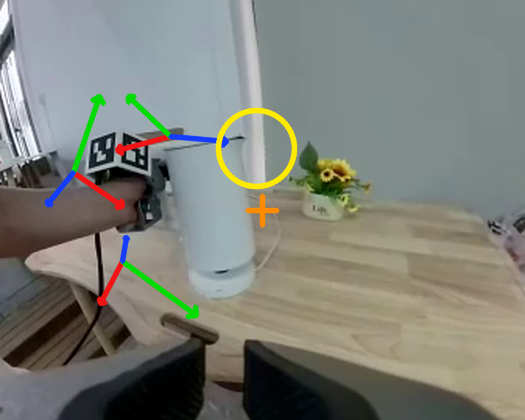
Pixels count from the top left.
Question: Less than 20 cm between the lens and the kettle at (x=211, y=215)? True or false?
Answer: false

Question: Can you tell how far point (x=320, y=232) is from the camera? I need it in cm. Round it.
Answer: 64

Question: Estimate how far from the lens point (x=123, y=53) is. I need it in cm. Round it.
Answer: 103

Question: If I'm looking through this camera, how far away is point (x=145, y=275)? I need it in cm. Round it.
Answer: 50

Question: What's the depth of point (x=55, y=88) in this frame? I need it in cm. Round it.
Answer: 134

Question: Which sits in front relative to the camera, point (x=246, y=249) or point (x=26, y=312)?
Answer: point (x=246, y=249)

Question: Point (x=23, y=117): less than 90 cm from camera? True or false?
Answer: false

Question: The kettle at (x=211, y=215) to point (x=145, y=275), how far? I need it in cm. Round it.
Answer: 29

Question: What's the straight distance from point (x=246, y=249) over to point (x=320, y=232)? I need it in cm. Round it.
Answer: 31

